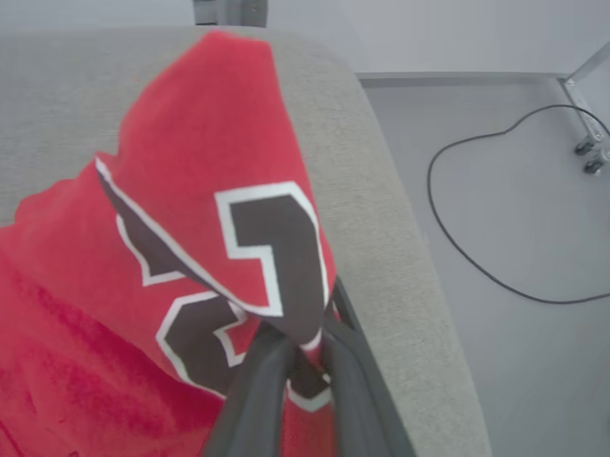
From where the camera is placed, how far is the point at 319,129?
1.022 ft

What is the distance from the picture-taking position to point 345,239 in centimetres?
26.4

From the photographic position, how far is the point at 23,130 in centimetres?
23.9

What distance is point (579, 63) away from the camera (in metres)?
0.911

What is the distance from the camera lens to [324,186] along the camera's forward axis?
278mm

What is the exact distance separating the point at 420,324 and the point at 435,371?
3.5cm

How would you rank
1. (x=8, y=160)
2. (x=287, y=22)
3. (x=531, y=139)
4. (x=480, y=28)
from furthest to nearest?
(x=531, y=139) > (x=480, y=28) > (x=287, y=22) > (x=8, y=160)

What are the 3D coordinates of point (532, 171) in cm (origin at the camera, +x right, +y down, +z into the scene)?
(61.6, -15.4, 84.7)

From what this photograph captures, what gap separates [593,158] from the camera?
914 millimetres

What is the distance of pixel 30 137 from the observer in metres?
0.238

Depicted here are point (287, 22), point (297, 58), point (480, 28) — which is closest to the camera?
point (297, 58)

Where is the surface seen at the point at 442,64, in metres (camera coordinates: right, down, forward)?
(0.343, -0.409, 0.779)

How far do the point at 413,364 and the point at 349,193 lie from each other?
0.146m

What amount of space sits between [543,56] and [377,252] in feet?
3.145

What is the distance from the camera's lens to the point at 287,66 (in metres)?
0.347

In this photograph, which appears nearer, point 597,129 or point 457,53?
point 457,53

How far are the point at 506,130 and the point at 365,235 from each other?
881 mm

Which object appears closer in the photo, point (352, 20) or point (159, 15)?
point (159, 15)

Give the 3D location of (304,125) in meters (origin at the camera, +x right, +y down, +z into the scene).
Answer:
(0.000, -0.101, 0.307)

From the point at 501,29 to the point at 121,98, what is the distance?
837 millimetres

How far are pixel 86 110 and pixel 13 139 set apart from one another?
5.8cm

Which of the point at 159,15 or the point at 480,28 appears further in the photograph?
the point at 480,28

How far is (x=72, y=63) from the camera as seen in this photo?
0.278 meters
